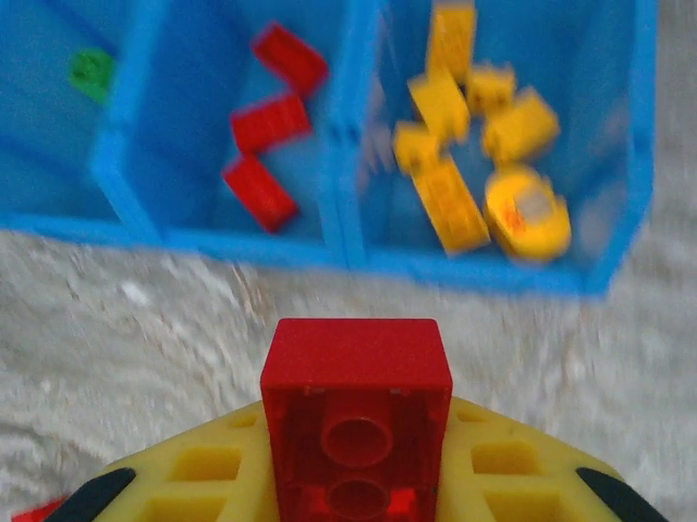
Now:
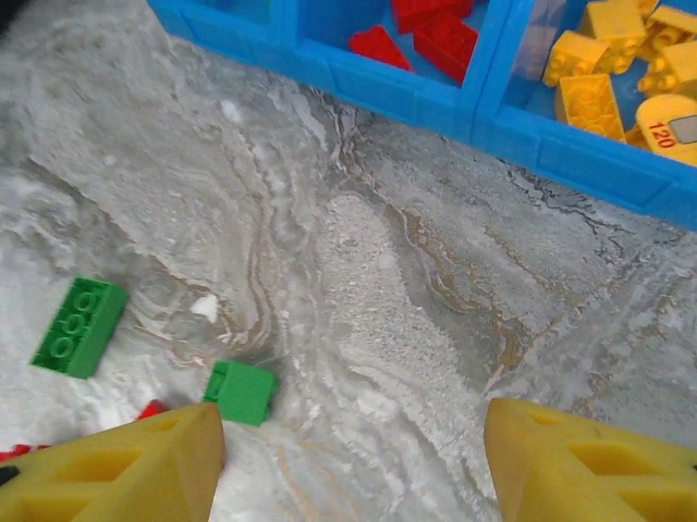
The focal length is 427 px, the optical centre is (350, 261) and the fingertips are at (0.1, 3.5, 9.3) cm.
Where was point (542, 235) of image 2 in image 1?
[453, 330]
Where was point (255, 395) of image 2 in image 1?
out of view
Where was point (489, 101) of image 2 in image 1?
[356, 257]
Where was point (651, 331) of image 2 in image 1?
[563, 389]
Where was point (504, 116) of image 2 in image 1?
[376, 263]
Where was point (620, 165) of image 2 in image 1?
[484, 279]
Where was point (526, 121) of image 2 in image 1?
[396, 262]
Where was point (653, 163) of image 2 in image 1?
[509, 274]
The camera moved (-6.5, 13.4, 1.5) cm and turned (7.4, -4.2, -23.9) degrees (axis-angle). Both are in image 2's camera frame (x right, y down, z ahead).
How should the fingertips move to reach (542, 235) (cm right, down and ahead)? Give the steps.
In image 1: (453, 330)
Lens distortion: small
With the camera's turn undone = (453, 330) rotated by (-7.4, 4.2, 23.9) degrees = (439, 433)
Parallax in y = 433 - 235 = 198 px
Pixels from centre = 433 - 261 = 172 px
Depth = (focal length · move down - pixels from centre · move ahead) / parallax = (427 · 13.4 - 172 · 1.5) / 198 = (5721.8 - 258) / 198 = 5463.8 / 198 = 27.6 cm
Right of the camera ≈ 12.6 cm
Down from the camera ≈ -1.7 cm
From the fingertips = (right, down, depth) - fingertips = (12.6, -1.7, 27.6) - (0.1, 3.5, 9.3) = (12.5, -5.2, 18.3) cm
Between the fingers? no
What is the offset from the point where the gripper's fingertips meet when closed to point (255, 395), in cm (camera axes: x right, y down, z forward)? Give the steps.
In image 1: out of view, so can't triangulate
Depth by eye ≈ 24.5 cm
Right of the camera = (x - centre x) · depth / focal length = (255 - 350) · 24.5 / 427 = -5.5 cm
Down from the camera = (y - centre y) · depth / focal length = (395 - 261) · 24.5 / 427 = 7.7 cm
From the fingertips = (right, down, depth) - fingertips = (-5.5, 7.7, 24.5) - (0.1, 3.5, 9.3) = (-5.6, 4.2, 15.2) cm
Between the fingers? no
